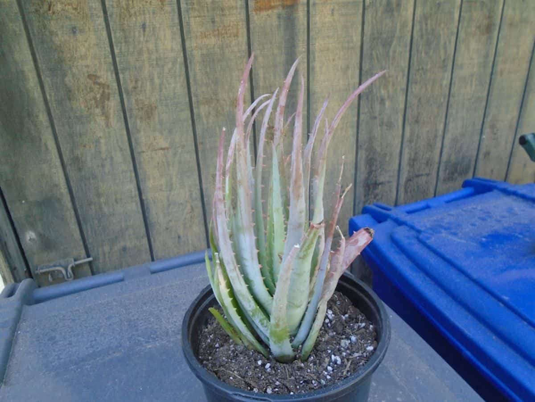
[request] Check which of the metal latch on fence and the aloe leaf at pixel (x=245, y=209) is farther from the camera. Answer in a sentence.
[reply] From the camera's viewpoint, the farther of the metal latch on fence and the aloe leaf at pixel (x=245, y=209) is the metal latch on fence.
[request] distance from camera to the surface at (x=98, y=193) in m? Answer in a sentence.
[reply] In this image, the depth of the surface at (x=98, y=193) is roughly 0.824 m.
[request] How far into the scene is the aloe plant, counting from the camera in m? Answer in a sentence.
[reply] From the lens, the aloe plant is about 0.487 m away.
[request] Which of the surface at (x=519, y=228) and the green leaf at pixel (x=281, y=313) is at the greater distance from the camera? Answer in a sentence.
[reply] Of the pair the surface at (x=519, y=228) and the green leaf at pixel (x=281, y=313), the one farther out is the surface at (x=519, y=228).
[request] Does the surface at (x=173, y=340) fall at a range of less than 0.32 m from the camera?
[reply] No.
